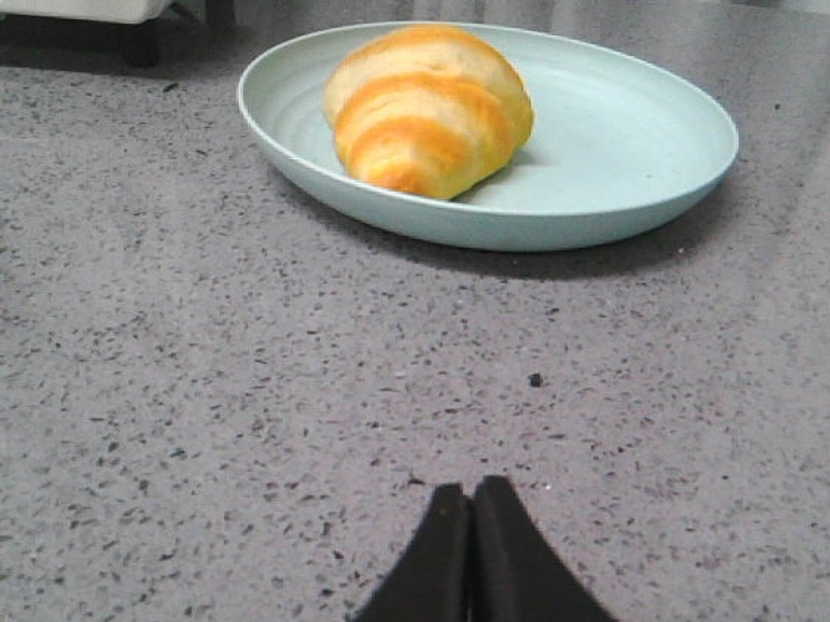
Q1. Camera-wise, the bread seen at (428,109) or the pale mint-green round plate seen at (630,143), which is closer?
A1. The bread is in front.

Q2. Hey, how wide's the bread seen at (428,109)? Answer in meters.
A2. Approximately 0.076 m.

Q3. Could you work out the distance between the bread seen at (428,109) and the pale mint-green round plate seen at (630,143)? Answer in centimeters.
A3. It's about 11.5 cm.

